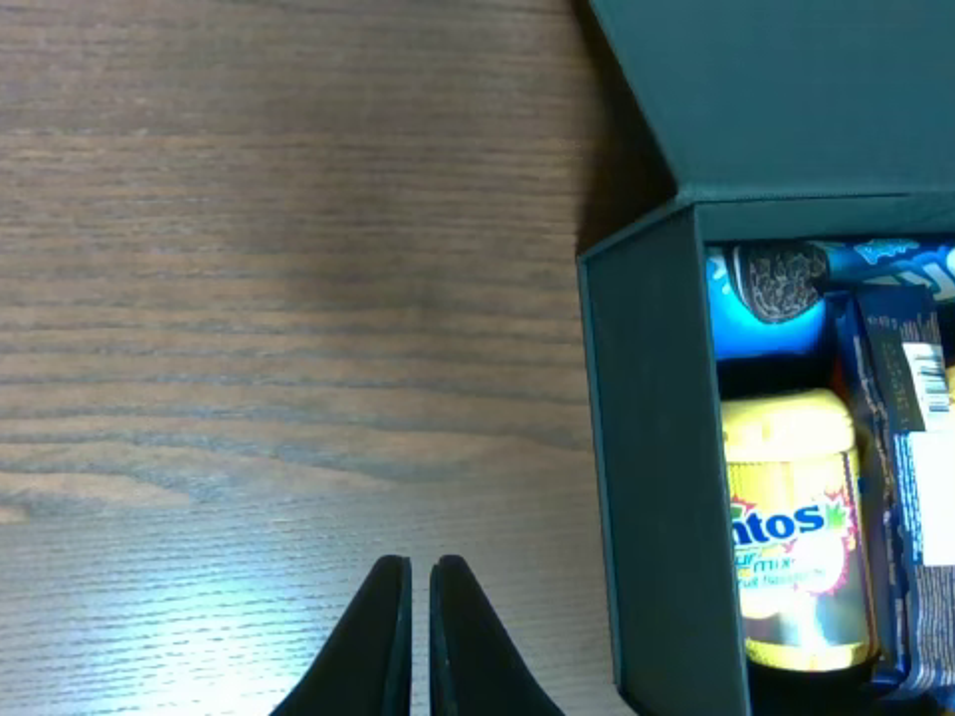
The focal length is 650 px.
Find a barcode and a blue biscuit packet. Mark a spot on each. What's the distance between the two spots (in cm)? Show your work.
Barcode: pixel (922, 355), depth ≈ 21.3 cm
Blue biscuit packet: pixel (936, 663), depth ≈ 19.5 cm
Difference in the image plane ≈ 9.5 cm
Depth difference = 21.3 - 19.5 = 1.8 cm
Total distance = √(difference in the image plane² + depth difference²) = √(9.5² + 1.8²) = 9.7 cm
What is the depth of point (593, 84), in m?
0.275
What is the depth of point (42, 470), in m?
0.235
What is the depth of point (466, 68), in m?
0.267
